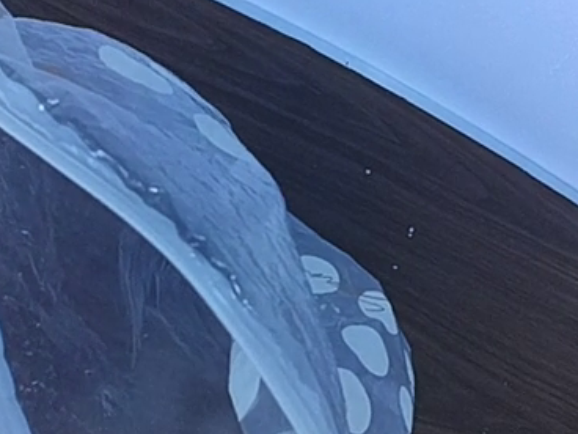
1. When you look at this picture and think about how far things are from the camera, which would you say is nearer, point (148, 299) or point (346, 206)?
point (148, 299)
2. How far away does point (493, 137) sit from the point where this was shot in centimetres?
49
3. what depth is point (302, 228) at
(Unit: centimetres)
38
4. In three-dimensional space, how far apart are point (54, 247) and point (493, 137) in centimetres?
42
